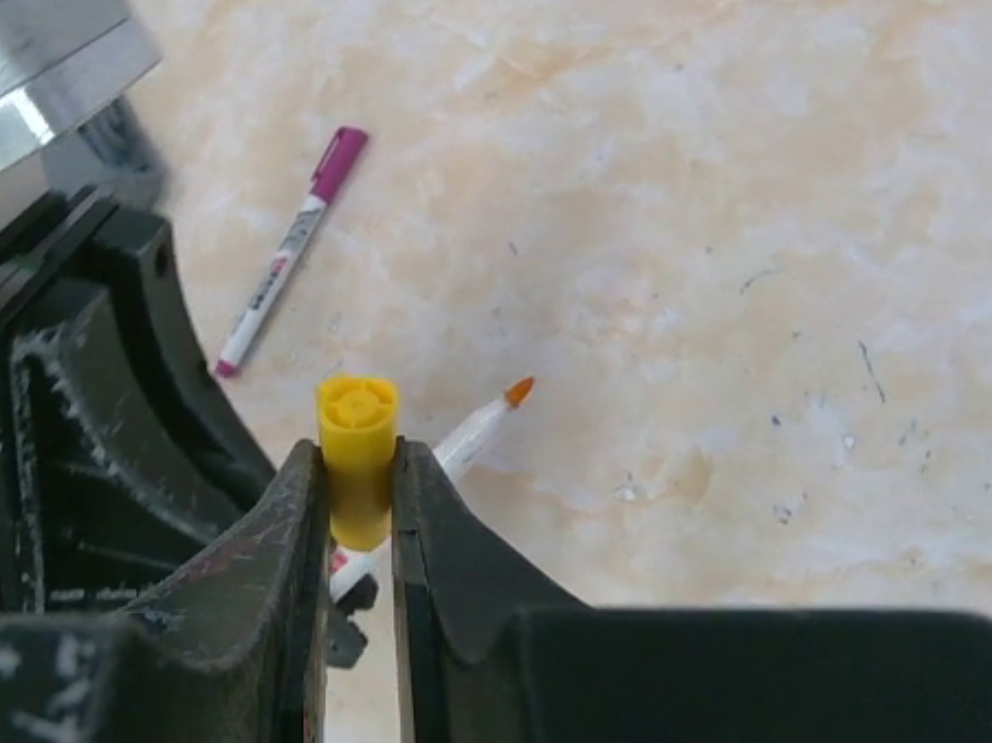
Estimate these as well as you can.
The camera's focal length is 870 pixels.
**Question:** Compute the real length of the yellow cap at (355,403). (Unit: cm) Round it. Number only.
**Answer:** 3

**Question:** Work out how far the magenta-capped pen at (344,146) is from the camera's viewpoint. (Unit: cm) Round it. Number only.
**Answer:** 43

**Question:** Find the depth of the yellow cap at (355,403). (Unit: cm) Round it. Number only.
**Answer:** 13

